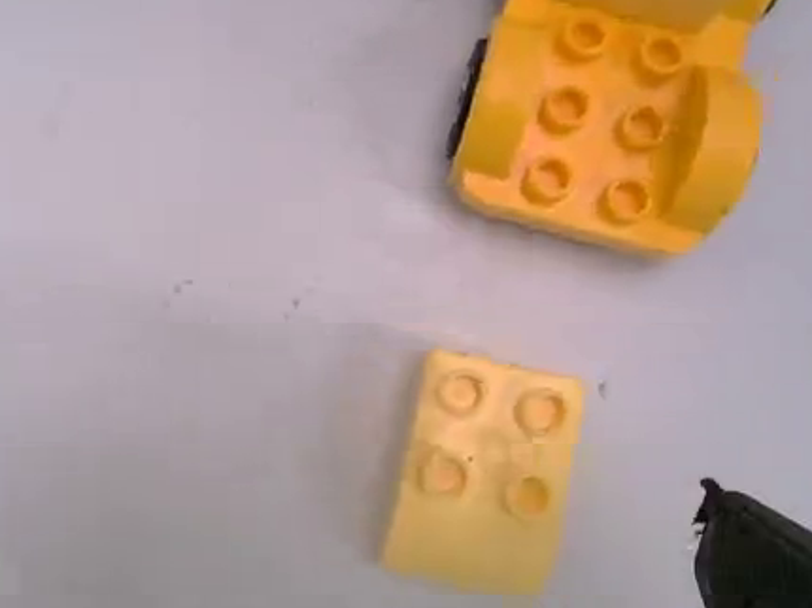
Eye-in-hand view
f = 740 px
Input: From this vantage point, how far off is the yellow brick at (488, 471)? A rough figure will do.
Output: The image puts the yellow brick at (488, 471) at a depth of 6 inches.
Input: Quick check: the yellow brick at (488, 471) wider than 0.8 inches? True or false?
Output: true
